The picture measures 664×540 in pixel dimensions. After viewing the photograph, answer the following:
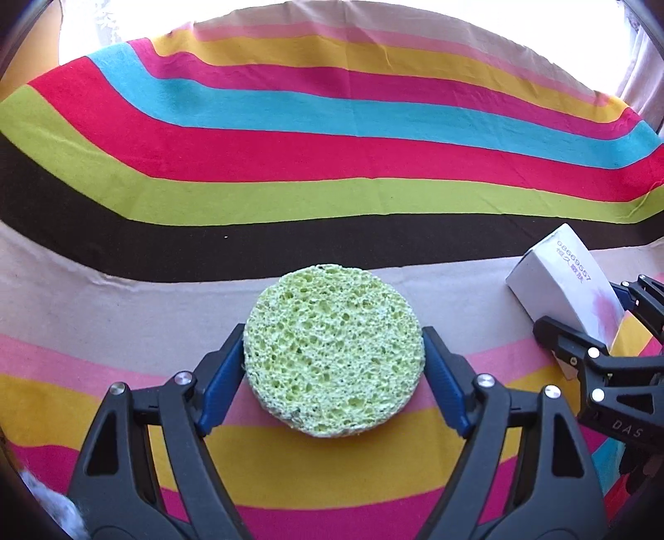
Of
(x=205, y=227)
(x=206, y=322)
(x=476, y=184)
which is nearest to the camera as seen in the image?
(x=206, y=322)

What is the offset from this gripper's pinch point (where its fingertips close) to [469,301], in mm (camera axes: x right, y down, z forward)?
(86, -11, 18)

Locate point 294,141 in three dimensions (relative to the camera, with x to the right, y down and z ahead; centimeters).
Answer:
(-4.1, -11.8, 22.5)

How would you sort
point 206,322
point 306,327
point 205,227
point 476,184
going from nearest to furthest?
point 306,327 < point 206,322 < point 205,227 < point 476,184

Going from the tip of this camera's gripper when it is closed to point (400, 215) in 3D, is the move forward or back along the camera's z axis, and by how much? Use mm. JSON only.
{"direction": "forward", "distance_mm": 59}

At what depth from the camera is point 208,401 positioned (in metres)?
0.065

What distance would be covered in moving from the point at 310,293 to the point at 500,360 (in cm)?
12.2

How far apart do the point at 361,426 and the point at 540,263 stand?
135 mm

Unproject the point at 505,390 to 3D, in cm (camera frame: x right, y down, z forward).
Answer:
(5.5, 4.1, 6.3)

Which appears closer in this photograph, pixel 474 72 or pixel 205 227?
pixel 205 227

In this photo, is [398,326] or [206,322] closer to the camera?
[398,326]

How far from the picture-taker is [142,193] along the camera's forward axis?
167mm

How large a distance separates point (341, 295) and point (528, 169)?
30.4cm

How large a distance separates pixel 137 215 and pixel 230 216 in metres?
0.086

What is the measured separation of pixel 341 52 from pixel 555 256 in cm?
32.6

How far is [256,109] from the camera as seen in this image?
0.762 feet

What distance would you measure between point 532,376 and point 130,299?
278 millimetres

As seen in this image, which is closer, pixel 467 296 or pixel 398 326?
pixel 398 326

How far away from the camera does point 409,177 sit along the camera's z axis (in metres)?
0.215

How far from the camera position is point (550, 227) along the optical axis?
192 millimetres

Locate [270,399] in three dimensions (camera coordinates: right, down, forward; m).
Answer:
(-0.024, 0.050, 0.083)

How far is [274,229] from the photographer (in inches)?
6.98

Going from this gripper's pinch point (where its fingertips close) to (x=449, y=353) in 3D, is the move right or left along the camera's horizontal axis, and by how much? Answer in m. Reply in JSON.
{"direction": "right", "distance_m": 0.044}

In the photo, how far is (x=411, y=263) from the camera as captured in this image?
164mm

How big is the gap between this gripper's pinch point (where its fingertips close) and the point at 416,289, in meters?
0.058

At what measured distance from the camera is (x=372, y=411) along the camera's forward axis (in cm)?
8.2

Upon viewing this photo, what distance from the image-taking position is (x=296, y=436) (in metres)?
0.104
